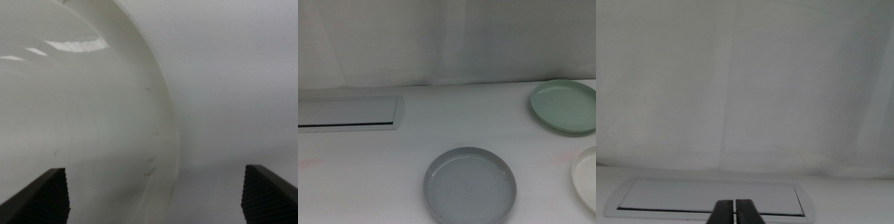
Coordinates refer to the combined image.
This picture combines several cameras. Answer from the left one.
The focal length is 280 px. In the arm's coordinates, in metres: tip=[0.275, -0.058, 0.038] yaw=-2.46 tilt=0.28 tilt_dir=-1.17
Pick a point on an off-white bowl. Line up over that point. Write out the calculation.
Off-white bowl: at (41, 112)
Where the gripper would land: (153, 170)
Offset right in the image ~ -0.057 m
Offset up in the image ~ 0.030 m
Image right, in the arm's axes = (cos(yaw), sin(yaw)) = (cos(-2.46), sin(-2.46)) = (-0.777, -0.630)
Image up, in the arm's axes = (-sin(yaw), cos(yaw)) = (0.630, -0.777)
Move = offset right * image right + offset up * image up = -0.057 * (-0.777, -0.630) + 0.030 * (0.630, -0.777) = (0.063, 0.013) m
Goal = tip + move = (0.275, -0.058) + (0.063, 0.013) = (0.338, -0.045) m
Length of the move = sqrt(0.063**2 + 0.013**2) = 0.064 m
Lined up before moving (within 0.02 m)? 0.064 >= 0.02, so no
